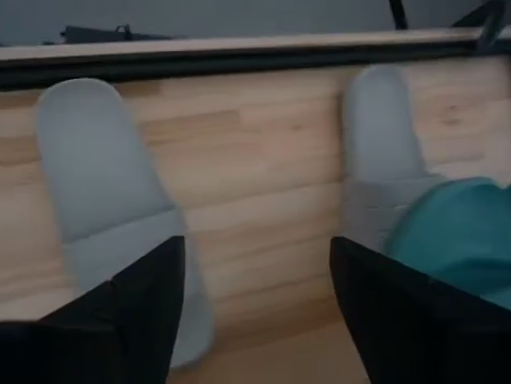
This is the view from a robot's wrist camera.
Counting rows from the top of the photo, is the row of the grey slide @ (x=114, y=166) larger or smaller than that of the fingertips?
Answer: Smaller.
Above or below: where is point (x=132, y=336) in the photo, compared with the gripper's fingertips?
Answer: Below.
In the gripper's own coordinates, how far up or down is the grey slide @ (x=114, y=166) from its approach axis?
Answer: Down 2.3 cm.
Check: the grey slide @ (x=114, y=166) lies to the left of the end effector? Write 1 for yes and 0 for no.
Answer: 1
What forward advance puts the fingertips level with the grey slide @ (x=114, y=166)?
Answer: Roughly 19.2 cm.
